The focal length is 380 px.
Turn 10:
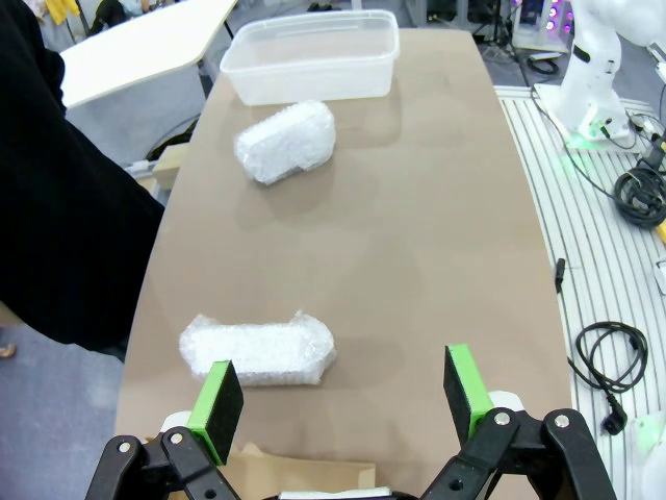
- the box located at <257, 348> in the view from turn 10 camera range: 38.1 cm.
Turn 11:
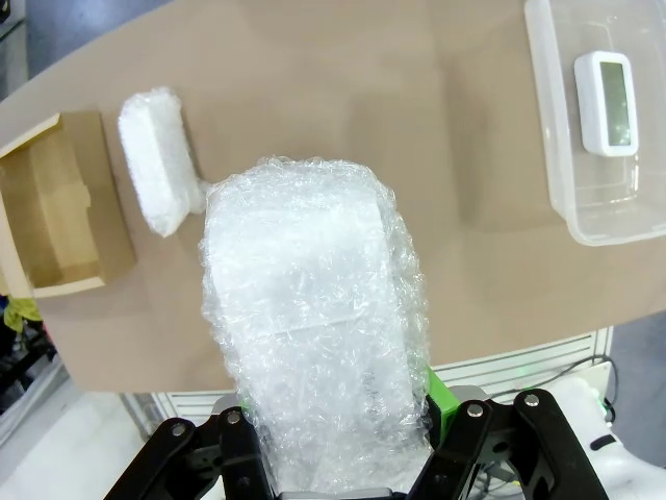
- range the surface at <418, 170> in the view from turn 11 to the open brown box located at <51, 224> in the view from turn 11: 59.2 cm.
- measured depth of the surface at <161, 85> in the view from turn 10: 237.2 cm.
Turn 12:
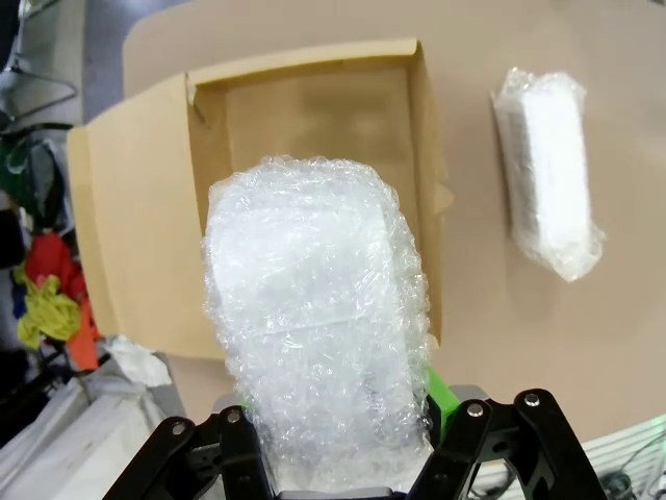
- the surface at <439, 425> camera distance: 10.4 cm.
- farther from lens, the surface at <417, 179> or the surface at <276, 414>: The surface at <417, 179>.
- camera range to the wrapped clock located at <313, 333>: 9.4 cm.
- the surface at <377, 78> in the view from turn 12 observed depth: 32.9 cm.
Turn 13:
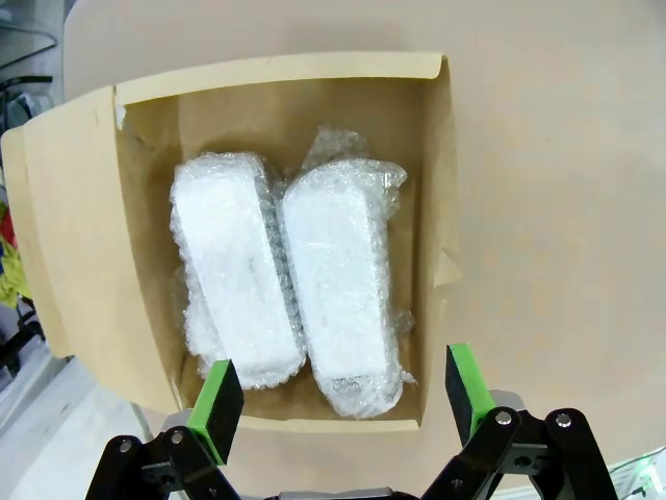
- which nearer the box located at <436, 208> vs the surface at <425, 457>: The box located at <436, 208>.
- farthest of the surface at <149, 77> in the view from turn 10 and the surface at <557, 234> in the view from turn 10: The surface at <149, 77> in the view from turn 10.
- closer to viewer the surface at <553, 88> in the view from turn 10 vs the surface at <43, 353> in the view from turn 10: The surface at <553, 88> in the view from turn 10.
